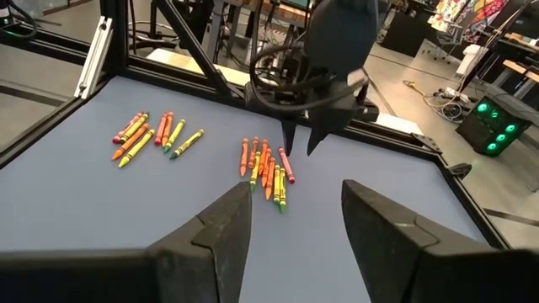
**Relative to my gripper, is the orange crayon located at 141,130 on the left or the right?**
left

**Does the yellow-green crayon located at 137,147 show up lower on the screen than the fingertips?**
no

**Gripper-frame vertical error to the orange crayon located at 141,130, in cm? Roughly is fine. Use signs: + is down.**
7

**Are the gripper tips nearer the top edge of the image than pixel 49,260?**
yes

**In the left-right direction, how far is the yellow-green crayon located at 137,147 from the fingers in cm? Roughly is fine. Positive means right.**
-20

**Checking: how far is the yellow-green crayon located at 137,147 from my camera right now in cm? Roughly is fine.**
39

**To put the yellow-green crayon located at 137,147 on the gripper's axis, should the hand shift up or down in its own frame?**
down

